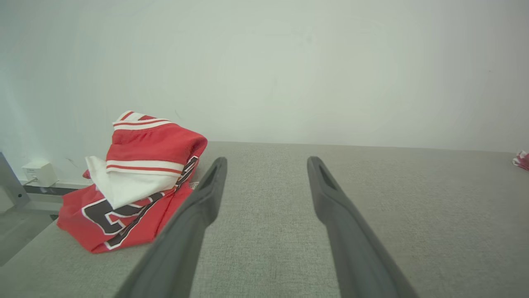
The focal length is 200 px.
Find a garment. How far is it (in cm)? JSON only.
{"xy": [114, 216], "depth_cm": 21.9}
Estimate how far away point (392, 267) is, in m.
0.056
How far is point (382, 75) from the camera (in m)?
0.579
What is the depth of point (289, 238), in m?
0.239
